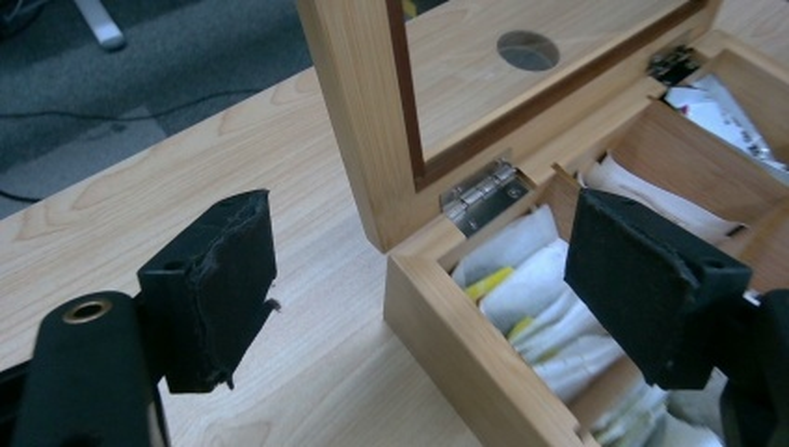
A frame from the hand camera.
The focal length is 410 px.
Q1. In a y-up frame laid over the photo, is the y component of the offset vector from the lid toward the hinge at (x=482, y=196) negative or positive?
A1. negative

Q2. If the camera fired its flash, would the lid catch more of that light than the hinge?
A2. no

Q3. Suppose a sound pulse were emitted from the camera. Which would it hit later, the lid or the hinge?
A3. the lid

